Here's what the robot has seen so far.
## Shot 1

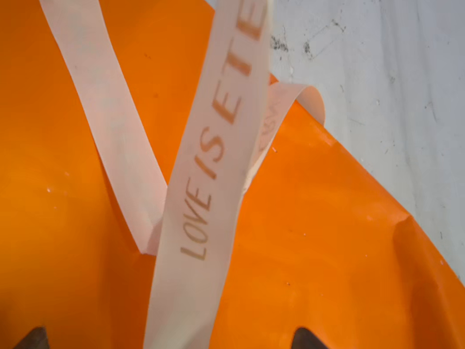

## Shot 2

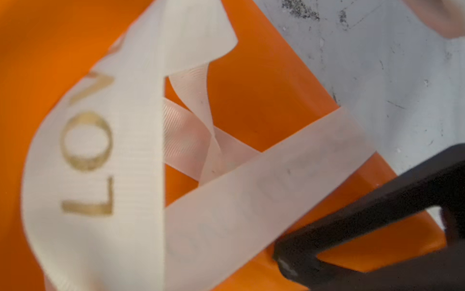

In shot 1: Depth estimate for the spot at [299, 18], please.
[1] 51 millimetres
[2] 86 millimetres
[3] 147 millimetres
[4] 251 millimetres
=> 4
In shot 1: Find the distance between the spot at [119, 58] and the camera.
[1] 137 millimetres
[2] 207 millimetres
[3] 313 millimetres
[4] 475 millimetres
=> 1
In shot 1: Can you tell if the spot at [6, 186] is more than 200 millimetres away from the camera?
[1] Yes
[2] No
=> 2
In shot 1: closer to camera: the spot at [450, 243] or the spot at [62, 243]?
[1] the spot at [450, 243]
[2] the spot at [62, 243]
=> 2
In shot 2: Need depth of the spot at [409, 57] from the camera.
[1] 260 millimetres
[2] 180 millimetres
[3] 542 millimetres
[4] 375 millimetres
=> 1
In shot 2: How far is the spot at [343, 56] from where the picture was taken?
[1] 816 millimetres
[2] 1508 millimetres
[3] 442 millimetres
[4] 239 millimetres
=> 4
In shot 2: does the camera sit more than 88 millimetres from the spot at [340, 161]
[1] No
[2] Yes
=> 2
